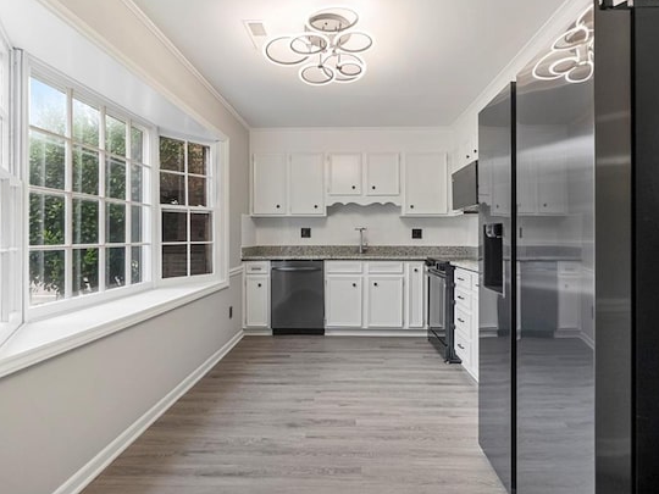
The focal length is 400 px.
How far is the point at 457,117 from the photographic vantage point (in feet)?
14.4

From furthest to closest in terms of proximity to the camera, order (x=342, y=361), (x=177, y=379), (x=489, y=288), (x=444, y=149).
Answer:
(x=444, y=149), (x=342, y=361), (x=177, y=379), (x=489, y=288)

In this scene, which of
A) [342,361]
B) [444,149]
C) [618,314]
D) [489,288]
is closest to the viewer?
[618,314]

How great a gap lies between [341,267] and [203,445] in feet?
8.76

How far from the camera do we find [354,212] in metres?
5.10

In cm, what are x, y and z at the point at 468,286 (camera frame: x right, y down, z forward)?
(111, 31, 316)

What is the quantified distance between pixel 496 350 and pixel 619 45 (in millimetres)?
1276

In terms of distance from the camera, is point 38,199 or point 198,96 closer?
point 38,199

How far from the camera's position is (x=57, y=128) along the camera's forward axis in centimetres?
226

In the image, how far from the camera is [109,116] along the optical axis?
2.76 meters

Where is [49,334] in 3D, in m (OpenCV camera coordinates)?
(-1.23, 0.39, 1.80)

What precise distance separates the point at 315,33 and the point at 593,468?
220 cm

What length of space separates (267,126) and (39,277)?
3.21m

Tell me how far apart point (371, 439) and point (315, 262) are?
2553 millimetres

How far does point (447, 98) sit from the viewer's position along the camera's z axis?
374cm

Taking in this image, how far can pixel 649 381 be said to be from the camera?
1.01m

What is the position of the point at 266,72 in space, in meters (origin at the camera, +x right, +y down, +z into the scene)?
(-0.49, -1.36, 3.14)

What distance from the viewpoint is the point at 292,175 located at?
16.0ft

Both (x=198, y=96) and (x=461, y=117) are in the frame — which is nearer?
(x=198, y=96)

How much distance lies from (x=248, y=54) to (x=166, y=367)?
2227 millimetres

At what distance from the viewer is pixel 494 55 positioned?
283 cm

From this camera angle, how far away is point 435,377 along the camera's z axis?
325 cm

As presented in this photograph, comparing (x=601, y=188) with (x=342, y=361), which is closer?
(x=601, y=188)
